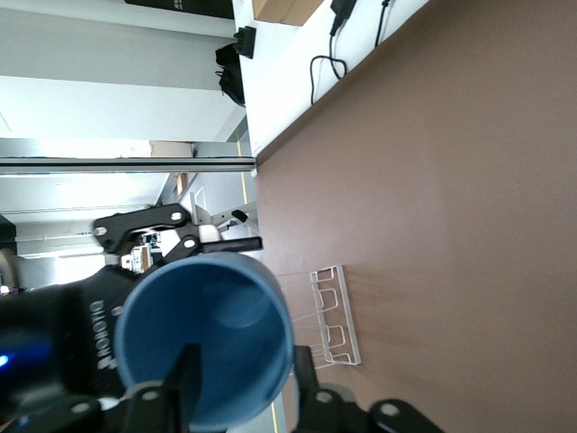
Camera frame vertical offset sign from the tool axis for the light blue cup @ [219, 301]	Up.
the light blue cup side relative to gripper (left/right)	Left.
axial distance tip to the light blue cup	52 mm.
